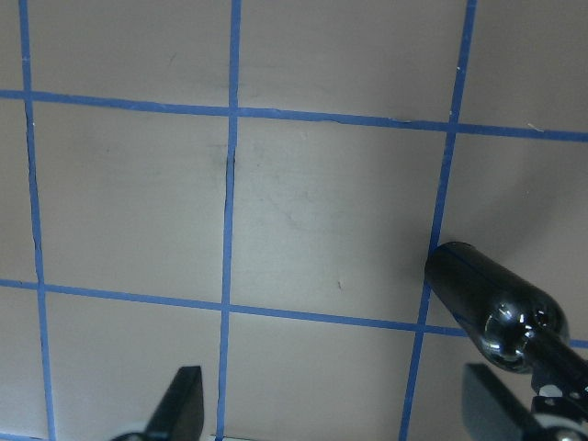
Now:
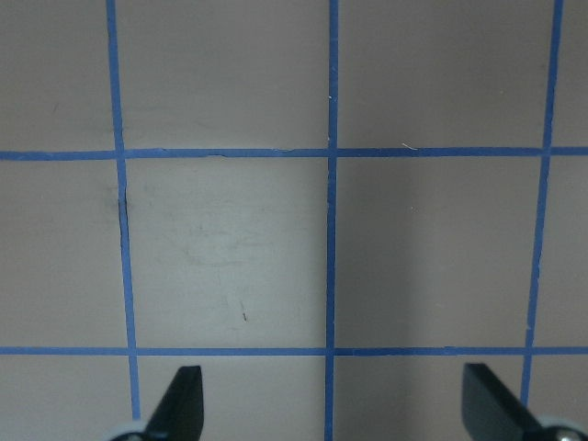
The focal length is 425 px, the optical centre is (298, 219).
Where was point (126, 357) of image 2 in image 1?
[219, 312]
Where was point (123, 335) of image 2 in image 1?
[218, 291]
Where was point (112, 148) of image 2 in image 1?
[226, 104]
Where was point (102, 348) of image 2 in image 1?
[196, 301]
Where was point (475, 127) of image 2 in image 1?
out of view
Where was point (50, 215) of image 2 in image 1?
[158, 167]
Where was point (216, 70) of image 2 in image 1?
[341, 30]
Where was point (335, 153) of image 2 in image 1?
[456, 129]
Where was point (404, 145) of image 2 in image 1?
[530, 126]
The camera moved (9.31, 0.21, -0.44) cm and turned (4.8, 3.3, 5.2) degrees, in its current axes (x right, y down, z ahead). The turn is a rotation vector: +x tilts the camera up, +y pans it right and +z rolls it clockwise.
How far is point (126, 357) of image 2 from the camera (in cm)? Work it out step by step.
Match in image 1: (219, 312)
Lens distortion: small
With the camera's turn undone = (219, 312) rotated by (-4.8, -3.3, -5.2) degrees = (202, 360)
Disparity in x = 202 − 126 = 76 px
Pixels from centre = 202 − 298 = -96 px
Depth = (focal length × move right − pixels from centre × move ahead) / disparity = (425 × 9.31 − (-96) × (-0.44)) / 76 = (3956.75 − 42.24) / 76 = 3914.51 / 76 = 51.5 cm
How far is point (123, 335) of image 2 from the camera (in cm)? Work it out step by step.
Match in image 1: (218, 291)
Lens distortion: small
With the camera's turn undone = (218, 291) rotated by (-4.8, -3.3, -5.2) degrees = (199, 338)
Disparity in x = 199 − 123 = 76 px
Pixels from centre = 199 − 298 = -99 px
Depth = (focal length × move right − pixels from centre × move ahead) / disparity = (425 × 9.31 − (-99) × (-0.44)) / 76 = (3956.75 − 43.56) / 76 = 3913.19 / 76 = 51.5 cm
